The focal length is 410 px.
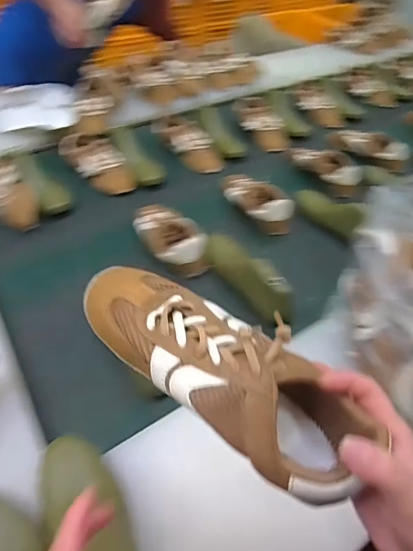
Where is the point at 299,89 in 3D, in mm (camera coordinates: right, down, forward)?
(308, -615, 1308)

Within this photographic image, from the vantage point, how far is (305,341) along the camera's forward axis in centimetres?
65.3

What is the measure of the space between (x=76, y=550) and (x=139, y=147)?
918 mm

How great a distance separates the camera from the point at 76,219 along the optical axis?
91.5 centimetres

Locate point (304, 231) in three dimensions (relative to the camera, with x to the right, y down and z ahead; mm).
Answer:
(217, -98, 895)

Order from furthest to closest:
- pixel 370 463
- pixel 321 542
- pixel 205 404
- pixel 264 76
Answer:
pixel 264 76, pixel 321 542, pixel 205 404, pixel 370 463

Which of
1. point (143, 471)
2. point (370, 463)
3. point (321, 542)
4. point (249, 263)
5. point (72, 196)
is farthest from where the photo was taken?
point (72, 196)

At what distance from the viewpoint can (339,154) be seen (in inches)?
38.57

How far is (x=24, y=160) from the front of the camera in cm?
90.1

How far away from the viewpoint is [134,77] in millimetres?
1263

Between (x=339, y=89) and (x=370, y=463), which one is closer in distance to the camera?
(x=370, y=463)

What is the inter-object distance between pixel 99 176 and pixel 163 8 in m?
0.799

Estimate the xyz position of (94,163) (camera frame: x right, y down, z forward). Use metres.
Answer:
(-0.272, -0.271, 0.988)

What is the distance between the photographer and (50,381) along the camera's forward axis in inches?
24.20

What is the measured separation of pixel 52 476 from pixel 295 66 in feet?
4.769

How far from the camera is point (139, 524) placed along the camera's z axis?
467 millimetres

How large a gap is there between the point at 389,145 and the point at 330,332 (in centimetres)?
65.7

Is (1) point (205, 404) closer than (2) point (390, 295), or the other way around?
(1) point (205, 404)

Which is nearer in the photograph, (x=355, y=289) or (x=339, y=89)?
(x=355, y=289)

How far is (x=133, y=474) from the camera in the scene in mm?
492

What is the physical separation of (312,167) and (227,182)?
0.740 ft

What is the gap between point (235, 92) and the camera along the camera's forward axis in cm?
130.1

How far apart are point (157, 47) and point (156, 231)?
2.860 feet
